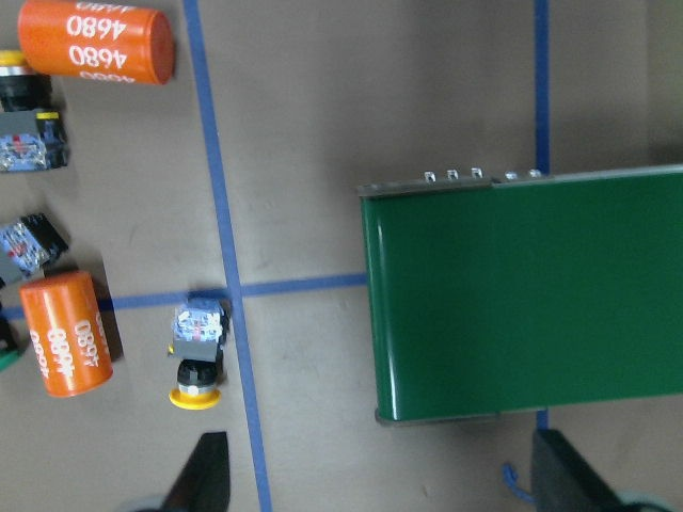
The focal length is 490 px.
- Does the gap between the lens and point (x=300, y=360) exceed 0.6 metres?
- no
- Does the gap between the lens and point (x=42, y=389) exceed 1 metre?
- no
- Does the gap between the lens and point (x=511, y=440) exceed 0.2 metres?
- yes
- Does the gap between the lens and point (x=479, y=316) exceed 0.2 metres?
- yes
